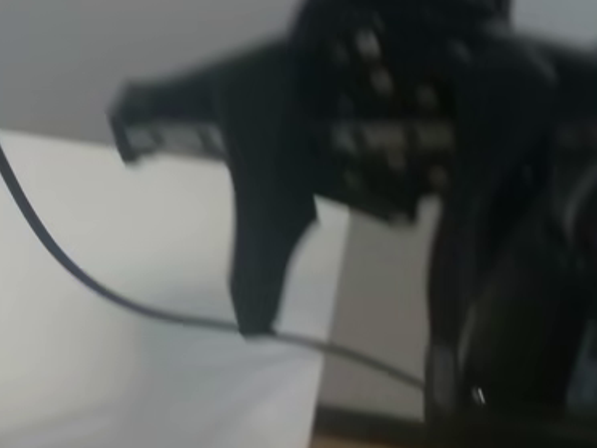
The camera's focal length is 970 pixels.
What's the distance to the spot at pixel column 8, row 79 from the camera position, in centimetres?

Roughly 124 centimetres from the viewpoint.

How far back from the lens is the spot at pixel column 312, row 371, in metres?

I'd estimate 0.48 metres.

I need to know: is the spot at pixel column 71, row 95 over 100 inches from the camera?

No.

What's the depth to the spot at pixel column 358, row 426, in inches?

Looks like 62 inches.

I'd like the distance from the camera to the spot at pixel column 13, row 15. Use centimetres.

It's 119 centimetres away.

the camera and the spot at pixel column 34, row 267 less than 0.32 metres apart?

No.

